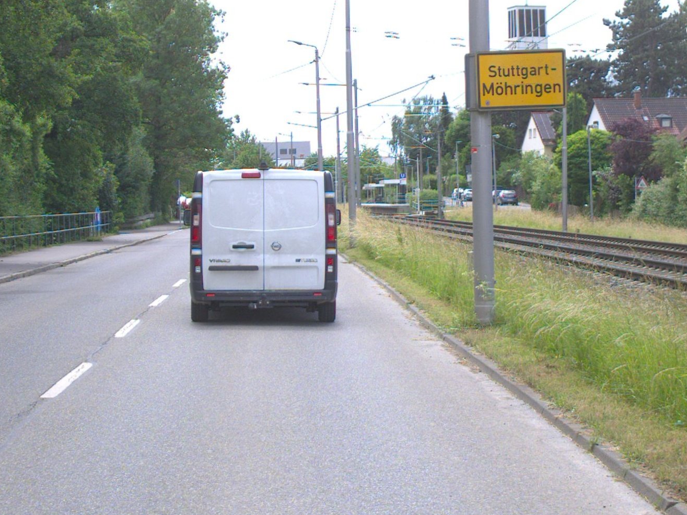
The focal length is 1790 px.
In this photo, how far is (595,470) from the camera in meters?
10.3

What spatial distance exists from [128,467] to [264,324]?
11703mm

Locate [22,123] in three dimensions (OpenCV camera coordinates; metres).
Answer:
(-9.50, -3.95, 52.67)

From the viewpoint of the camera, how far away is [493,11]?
19925mm

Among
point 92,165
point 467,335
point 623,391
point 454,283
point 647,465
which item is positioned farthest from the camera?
point 92,165

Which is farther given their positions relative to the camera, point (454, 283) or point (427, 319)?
point (454, 283)

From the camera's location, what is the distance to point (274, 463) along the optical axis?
1057 cm

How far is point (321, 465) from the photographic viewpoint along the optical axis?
10.4 m

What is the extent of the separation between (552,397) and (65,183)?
199ft

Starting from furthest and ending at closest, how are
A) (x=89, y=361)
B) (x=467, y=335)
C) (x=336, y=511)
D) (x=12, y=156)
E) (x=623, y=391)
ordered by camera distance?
(x=12, y=156)
(x=467, y=335)
(x=89, y=361)
(x=623, y=391)
(x=336, y=511)

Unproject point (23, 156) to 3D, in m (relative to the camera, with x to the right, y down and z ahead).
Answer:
(-9.75, -3.05, 54.36)

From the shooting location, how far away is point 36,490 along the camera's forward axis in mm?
9542

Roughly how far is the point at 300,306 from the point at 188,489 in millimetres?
11827

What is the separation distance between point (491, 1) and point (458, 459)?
1008 centimetres

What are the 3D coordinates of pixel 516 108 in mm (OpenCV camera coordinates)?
(1917, -1638, 19909)

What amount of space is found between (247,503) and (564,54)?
11.7 metres

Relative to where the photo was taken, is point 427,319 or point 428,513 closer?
point 428,513

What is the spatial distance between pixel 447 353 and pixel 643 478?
8700mm

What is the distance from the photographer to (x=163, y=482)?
972 centimetres

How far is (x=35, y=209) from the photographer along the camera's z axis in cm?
5636

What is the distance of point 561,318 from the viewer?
16499 millimetres

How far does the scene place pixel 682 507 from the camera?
8.79m
